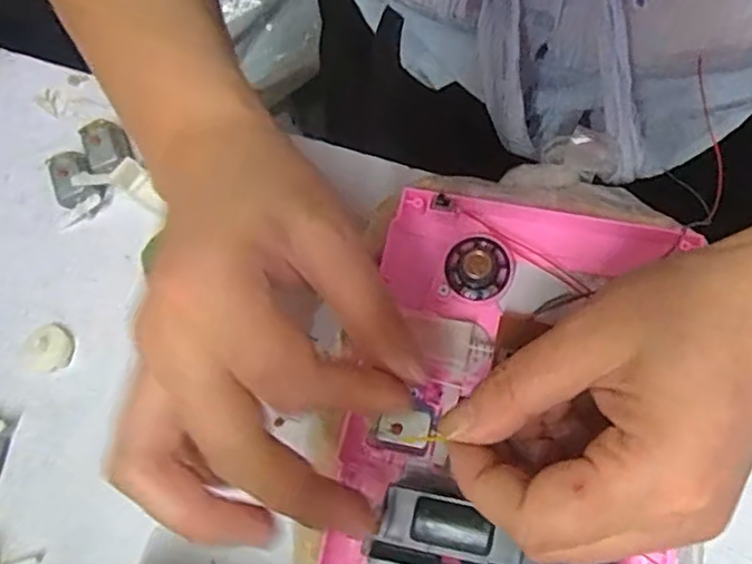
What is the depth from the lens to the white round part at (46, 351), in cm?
31.7
